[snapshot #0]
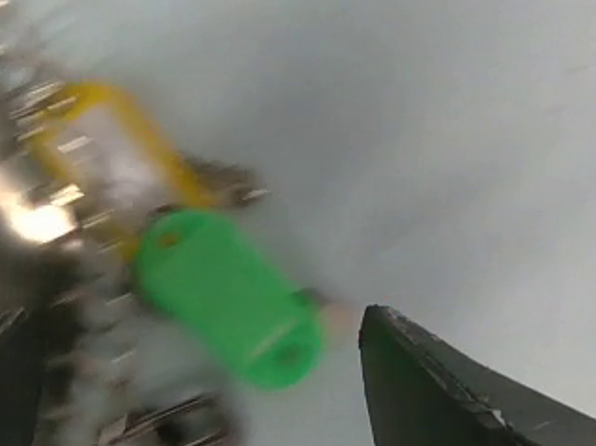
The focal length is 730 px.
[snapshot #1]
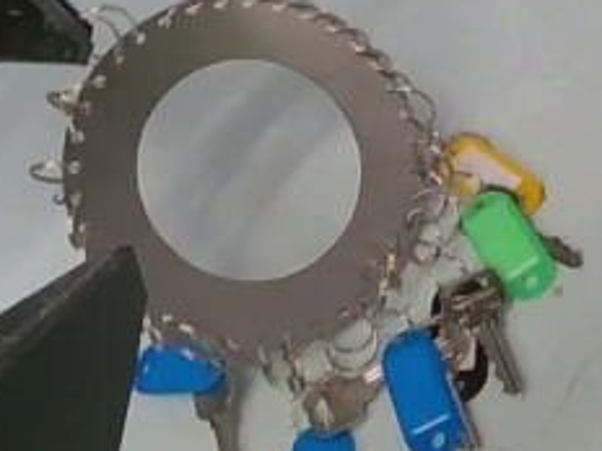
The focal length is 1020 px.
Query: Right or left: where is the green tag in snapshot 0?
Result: left
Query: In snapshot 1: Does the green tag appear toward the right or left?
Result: right
